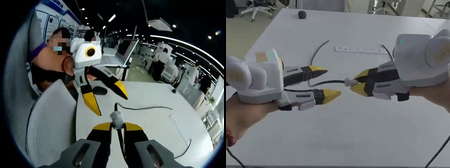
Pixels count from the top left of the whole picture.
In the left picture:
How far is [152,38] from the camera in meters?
3.700

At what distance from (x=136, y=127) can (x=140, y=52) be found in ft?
16.942

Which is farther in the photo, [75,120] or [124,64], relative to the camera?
[124,64]

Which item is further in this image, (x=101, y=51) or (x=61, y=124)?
(x=61, y=124)

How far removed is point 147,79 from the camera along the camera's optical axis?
9.430 feet

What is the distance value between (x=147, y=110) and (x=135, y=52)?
16.733ft

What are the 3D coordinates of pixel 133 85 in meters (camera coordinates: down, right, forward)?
(-0.019, 0.159, 0.647)

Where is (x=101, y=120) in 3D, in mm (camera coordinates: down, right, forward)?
(154, -66, 315)

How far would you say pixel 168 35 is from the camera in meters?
2.488

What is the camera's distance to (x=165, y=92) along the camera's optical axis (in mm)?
678

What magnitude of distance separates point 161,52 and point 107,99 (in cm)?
305.1

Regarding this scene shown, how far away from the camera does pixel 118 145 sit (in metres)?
0.227

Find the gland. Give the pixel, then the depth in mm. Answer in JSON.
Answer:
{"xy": [116, 119], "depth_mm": 104}

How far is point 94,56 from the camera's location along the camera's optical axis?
17.2cm

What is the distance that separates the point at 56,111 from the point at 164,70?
10.535ft

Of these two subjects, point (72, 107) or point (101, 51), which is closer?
point (101, 51)

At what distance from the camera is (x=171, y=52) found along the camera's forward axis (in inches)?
128.44

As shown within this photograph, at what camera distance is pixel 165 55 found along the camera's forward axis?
87.81 inches
